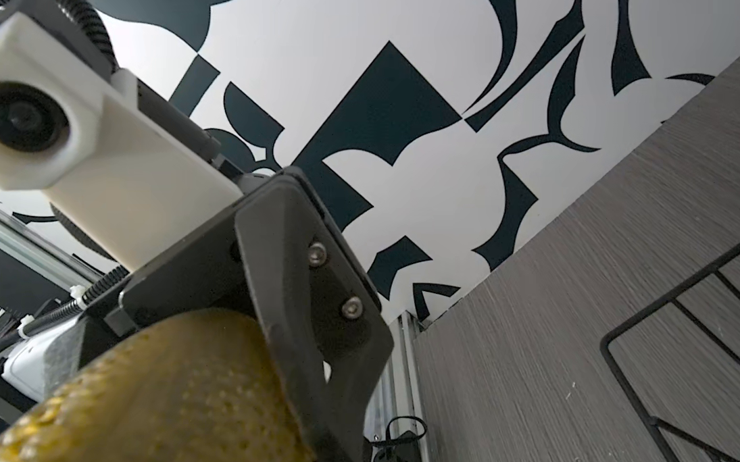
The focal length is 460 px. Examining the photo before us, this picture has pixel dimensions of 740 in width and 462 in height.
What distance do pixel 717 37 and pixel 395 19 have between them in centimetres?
38.8

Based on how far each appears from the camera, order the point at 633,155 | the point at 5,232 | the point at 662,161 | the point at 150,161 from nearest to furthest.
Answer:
1. the point at 150,161
2. the point at 662,161
3. the point at 633,155
4. the point at 5,232

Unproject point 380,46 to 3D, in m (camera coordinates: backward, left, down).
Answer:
(-0.571, -0.009, -0.211)

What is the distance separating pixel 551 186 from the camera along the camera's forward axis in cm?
66.4

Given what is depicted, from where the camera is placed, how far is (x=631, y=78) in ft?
1.98

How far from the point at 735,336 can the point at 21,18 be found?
1.496 ft

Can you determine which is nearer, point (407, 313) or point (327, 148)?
point (327, 148)

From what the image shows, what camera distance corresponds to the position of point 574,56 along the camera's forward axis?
589 mm

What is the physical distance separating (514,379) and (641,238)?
18.6cm

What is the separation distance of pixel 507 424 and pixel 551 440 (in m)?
0.05

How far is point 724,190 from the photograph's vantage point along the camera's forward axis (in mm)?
441

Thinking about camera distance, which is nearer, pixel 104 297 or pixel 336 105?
pixel 104 297

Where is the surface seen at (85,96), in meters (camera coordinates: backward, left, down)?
(-0.114, 0.074, -0.033)

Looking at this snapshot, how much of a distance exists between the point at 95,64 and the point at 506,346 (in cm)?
49.4

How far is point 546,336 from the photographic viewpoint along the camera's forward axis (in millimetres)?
495

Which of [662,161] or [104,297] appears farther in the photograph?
[662,161]

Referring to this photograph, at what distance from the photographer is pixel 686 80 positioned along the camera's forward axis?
60.7 cm

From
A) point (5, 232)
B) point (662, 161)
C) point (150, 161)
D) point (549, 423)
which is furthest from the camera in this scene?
point (5, 232)

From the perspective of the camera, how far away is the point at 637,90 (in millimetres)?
610

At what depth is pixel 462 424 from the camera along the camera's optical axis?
512 millimetres

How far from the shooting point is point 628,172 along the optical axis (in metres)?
0.55

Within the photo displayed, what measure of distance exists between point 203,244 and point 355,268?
0.05 m

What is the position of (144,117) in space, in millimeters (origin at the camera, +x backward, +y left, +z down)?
(-135, 69, -32)
